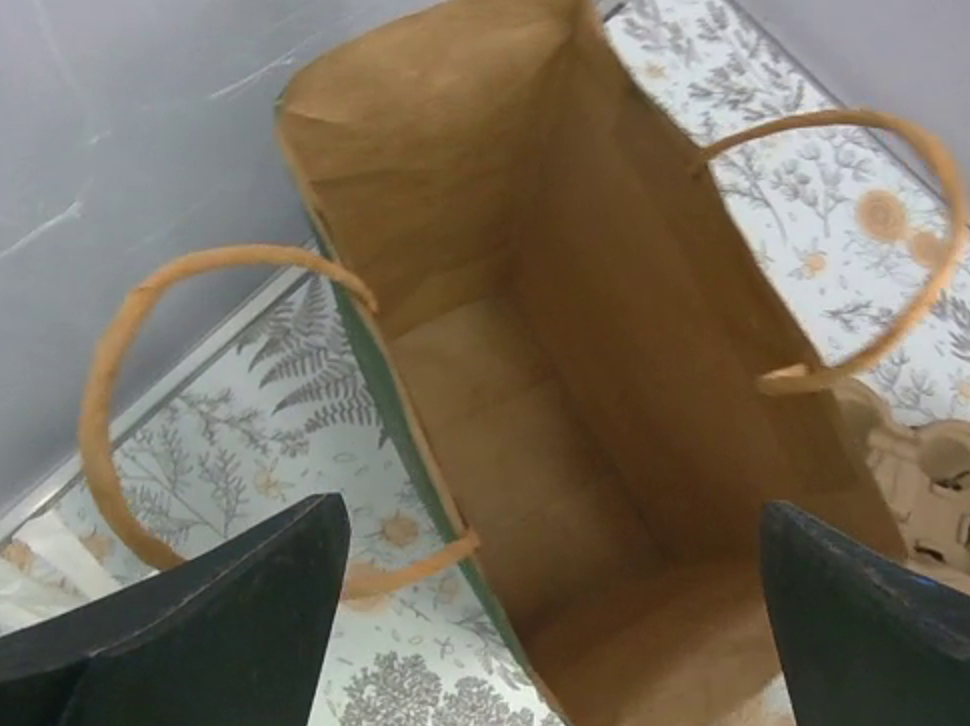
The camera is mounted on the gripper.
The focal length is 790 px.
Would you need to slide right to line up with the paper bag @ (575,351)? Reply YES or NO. YES
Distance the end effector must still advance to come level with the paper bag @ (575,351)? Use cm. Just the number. 23.4
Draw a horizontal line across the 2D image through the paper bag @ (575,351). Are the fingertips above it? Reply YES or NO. NO
